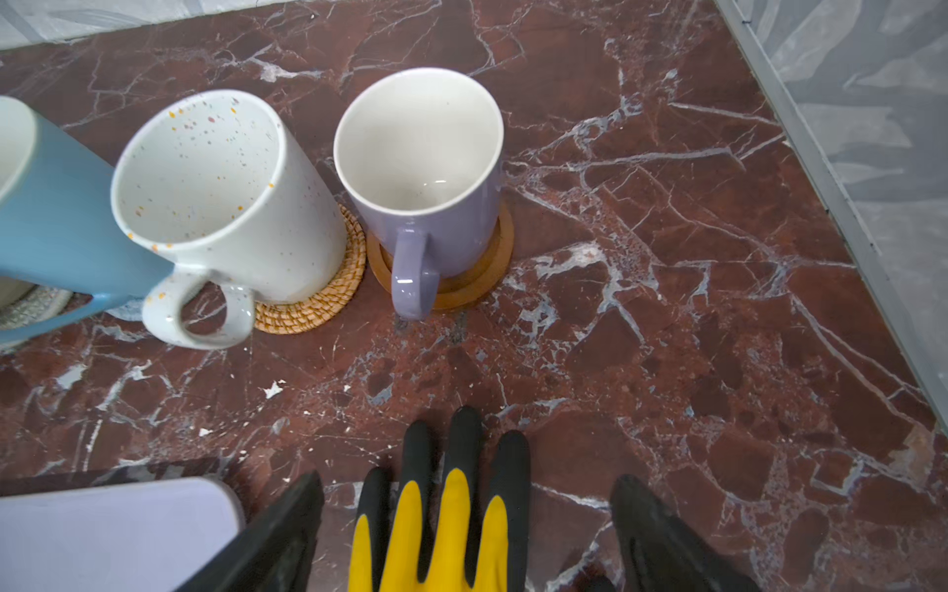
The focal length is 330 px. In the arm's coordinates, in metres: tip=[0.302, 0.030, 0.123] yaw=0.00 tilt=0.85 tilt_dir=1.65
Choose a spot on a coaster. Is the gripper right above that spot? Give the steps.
Coaster: pixel (307, 307)
Going straight down, the gripper lands at: (472, 466)
Offset right in the picture: about -0.119 m
Offset up in the picture: about 0.096 m
Picture right, in the arm's axes = (cos(yaw), sin(yaw)) = (cos(0.00), sin(0.00)) = (1.000, 0.000)
Picture up, in the arm's axes = (-sin(yaw), cos(yaw)) = (0.000, 1.000)
Move = offset right * picture right + offset up * picture up = -0.119 * (1.000, 0.000) + 0.096 * (0.000, 1.000) = (-0.119, 0.096) m
Goal = tip + move = (0.302, 0.030) + (-0.119, 0.096) = (0.183, 0.126) m
Distance to move = sqrt((-0.119)^2 + 0.096^2) = 0.153 m
Lined up (within 0.02 m)? 0.153 >= 0.02, so no
